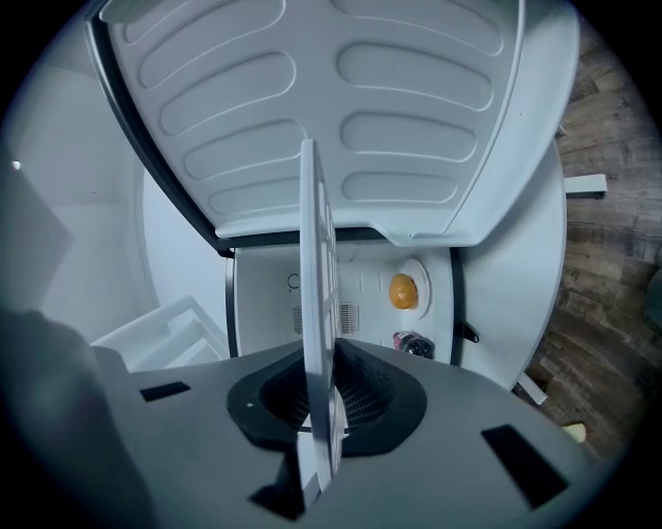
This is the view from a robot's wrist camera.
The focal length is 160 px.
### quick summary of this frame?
A wide-angle view into an open white compartment with a ribbed panel above it, a round orange item and a dark item inside, and wood-look flooring off to the right.

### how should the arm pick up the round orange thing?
Close around its sides gently so it doesn't get squashed or roll away.

### Between pixel (264, 224) and pixel (200, 277), which is at greater depth?
It's pixel (200, 277).

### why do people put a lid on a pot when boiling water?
The lid traps heat, so the water boils faster.

### quick q: the spot near (316, 342) farther from cam than pixel (420, 217)? Return a boolean.
False

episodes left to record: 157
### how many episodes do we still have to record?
157 episodes

### Pixel (425, 235) closer than 35 cm to the lens? Return a boolean.
True

### Give the 3D distance separating the spot near (316, 342) and pixel (372, 194).
About 17 cm apart.

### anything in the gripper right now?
It looks to be holding a thin white slotted panel, seen edge-on.

